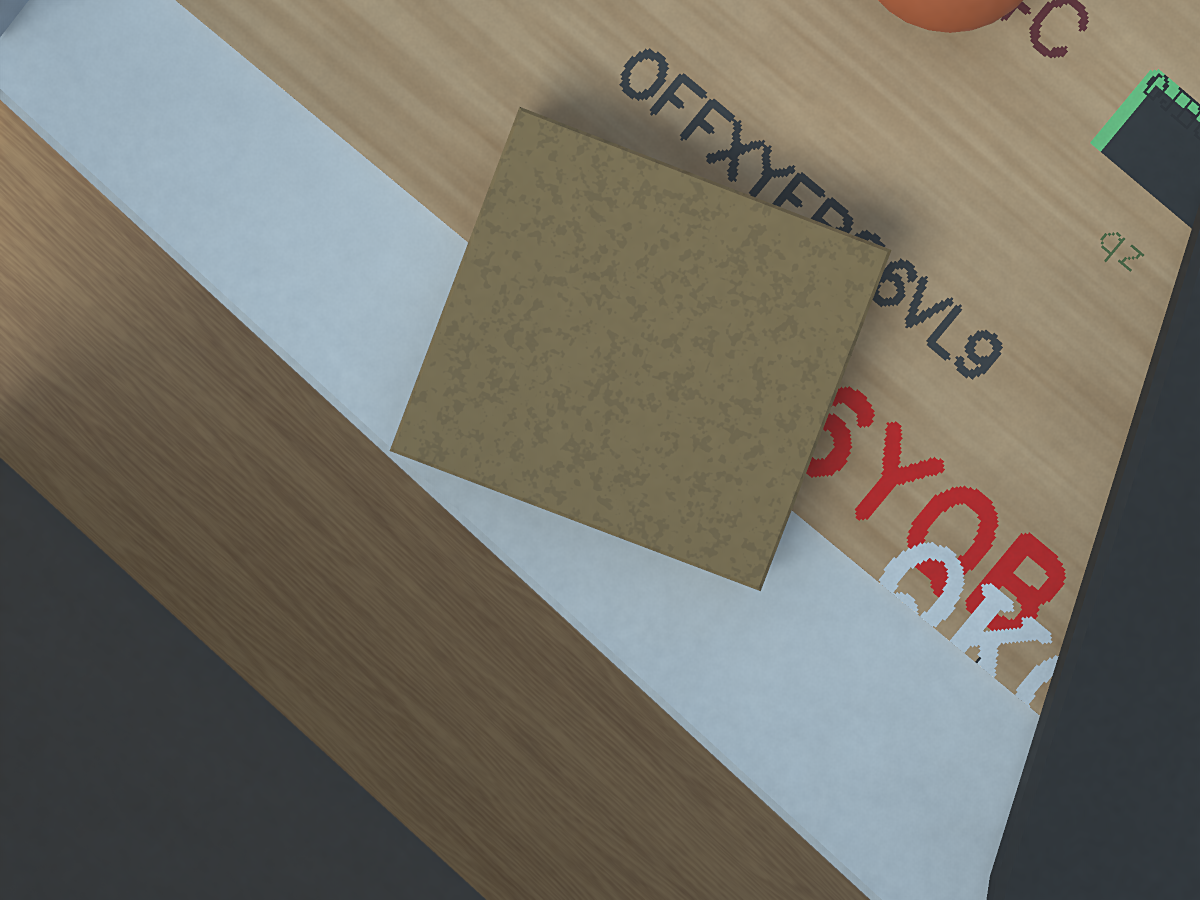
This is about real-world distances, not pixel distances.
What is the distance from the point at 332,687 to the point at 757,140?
2.959 feet

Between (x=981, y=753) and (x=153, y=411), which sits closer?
(x=981, y=753)

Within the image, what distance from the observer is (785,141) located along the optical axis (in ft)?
1.42

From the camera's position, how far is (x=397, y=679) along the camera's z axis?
4.189ft

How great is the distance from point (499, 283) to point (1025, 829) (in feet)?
0.56

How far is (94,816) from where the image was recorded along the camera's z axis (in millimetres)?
867

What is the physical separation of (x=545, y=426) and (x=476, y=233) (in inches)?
1.73

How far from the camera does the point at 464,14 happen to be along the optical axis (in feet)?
1.41

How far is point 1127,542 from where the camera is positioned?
1.398 feet

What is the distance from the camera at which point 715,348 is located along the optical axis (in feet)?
1.34

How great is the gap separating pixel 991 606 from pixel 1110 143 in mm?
110

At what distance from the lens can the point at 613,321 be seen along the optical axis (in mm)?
407

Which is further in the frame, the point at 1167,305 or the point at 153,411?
the point at 153,411

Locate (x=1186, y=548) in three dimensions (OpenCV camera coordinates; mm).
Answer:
(132, 22, 427)

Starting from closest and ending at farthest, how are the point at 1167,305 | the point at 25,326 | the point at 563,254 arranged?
the point at 563,254 → the point at 1167,305 → the point at 25,326

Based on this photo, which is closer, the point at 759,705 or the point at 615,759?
the point at 759,705

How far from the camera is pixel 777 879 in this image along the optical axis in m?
1.29

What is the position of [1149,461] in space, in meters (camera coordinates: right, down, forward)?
(0.124, 0.003, 0.426)

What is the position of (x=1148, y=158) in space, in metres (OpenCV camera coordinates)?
(0.126, -0.067, 0.433)

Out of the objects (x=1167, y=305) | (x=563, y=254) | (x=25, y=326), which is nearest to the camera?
(x=563, y=254)

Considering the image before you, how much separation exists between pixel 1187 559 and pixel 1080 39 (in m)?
0.12

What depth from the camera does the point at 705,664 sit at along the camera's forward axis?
1.431ft

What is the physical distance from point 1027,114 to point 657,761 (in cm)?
89.9
